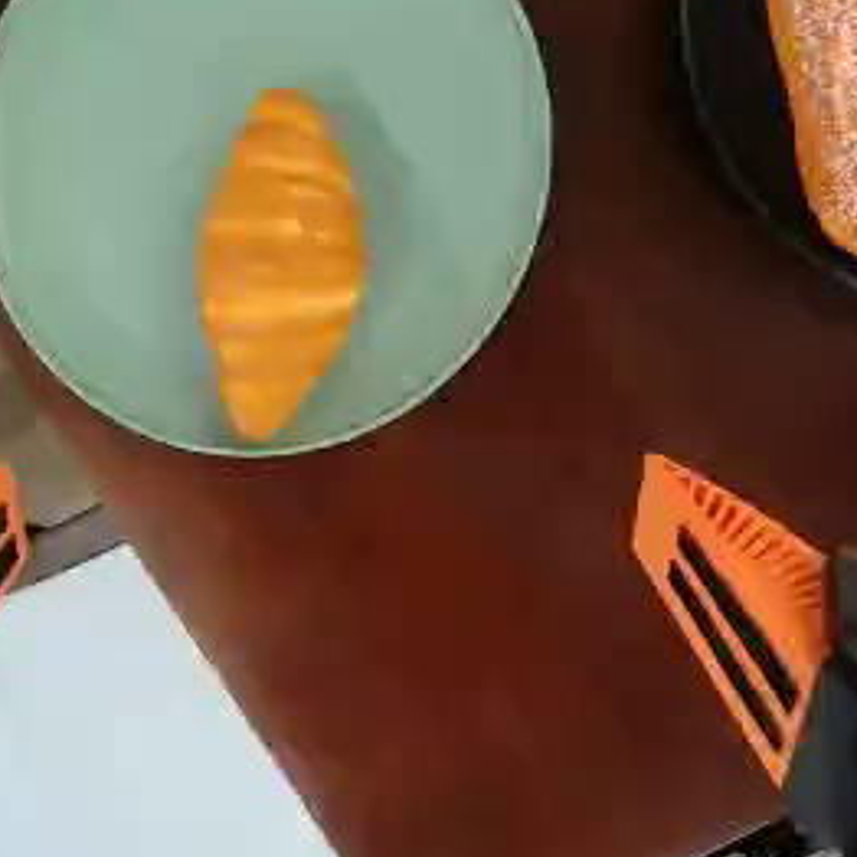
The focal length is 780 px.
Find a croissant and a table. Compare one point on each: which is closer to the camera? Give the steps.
Croissant: at (282, 266), depth ≈ 30.5 cm
Table: at (462, 659), depth ≈ 34.5 cm
Depths: 30.5 < 34.5
Closer: croissant
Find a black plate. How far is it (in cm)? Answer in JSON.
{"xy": [750, 1], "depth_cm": 30.6}
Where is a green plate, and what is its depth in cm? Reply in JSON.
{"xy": [83, 168], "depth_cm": 35.8}
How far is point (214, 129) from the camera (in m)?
0.347
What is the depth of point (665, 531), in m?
0.169
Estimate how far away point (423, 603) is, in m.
0.347
